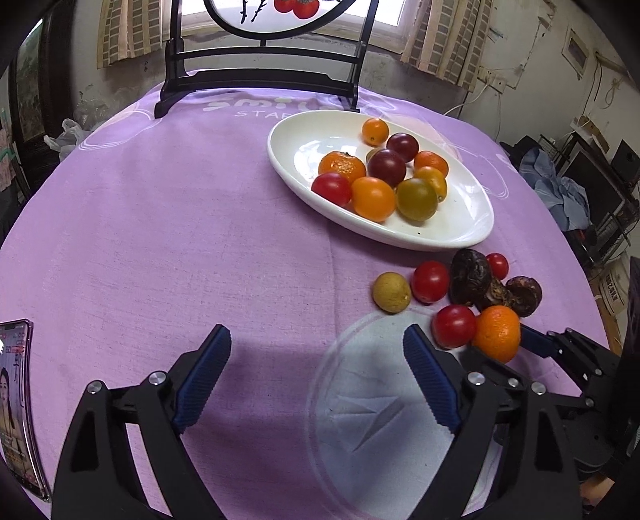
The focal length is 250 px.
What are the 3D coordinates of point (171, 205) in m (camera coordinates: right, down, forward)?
(-0.129, -0.052, 0.187)

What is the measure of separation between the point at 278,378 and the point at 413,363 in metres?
0.07

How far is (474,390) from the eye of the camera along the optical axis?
0.201 ft

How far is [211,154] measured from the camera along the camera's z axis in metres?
0.24

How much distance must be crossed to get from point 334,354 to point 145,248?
0.16 meters

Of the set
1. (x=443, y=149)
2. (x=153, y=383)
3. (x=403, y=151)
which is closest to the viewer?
(x=153, y=383)

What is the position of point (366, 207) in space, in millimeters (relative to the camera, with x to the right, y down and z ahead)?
(39, -43, 184)

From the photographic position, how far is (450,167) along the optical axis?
0.28 meters

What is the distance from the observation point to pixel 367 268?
18.2 centimetres

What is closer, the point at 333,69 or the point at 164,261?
the point at 164,261

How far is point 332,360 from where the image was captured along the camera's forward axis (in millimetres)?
139

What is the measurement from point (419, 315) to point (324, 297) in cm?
7.1

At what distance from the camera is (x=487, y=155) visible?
39.1 cm

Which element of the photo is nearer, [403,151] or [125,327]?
[125,327]

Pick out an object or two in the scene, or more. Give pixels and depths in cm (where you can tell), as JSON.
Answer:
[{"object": "phone", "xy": [16, 400]}, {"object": "dark wooden stand", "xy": [260, 80], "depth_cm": 34.8}]

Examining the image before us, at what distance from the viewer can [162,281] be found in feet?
0.48

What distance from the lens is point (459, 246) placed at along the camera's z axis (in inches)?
6.42

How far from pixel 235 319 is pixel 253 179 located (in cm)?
13.9
